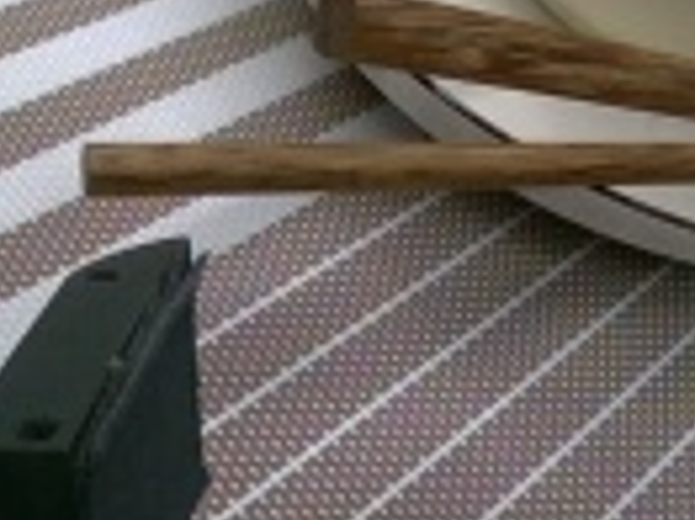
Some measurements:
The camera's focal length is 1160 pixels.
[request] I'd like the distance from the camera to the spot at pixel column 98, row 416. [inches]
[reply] 3.0 inches
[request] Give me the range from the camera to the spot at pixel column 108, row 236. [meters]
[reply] 0.195 meters
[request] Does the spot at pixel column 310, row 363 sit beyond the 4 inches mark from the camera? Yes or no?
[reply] Yes
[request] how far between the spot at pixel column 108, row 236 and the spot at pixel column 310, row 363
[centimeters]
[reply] 4.0 centimeters
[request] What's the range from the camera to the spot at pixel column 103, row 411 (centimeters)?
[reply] 7.7 centimeters
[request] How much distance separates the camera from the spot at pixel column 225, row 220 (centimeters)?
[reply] 20.3 centimeters
